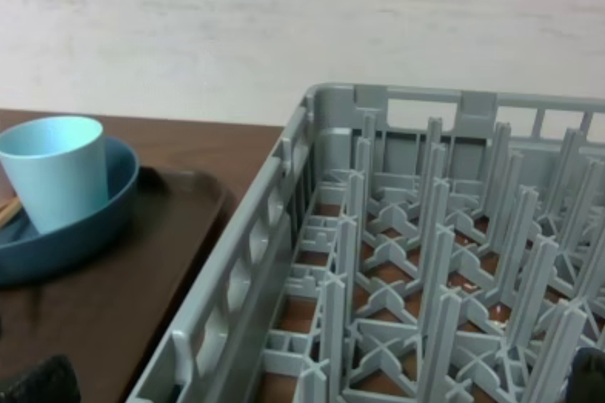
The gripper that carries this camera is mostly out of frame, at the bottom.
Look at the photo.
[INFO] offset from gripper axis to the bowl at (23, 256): Left 19.7 cm, then down 9.6 cm
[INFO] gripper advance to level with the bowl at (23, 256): 22.3 cm
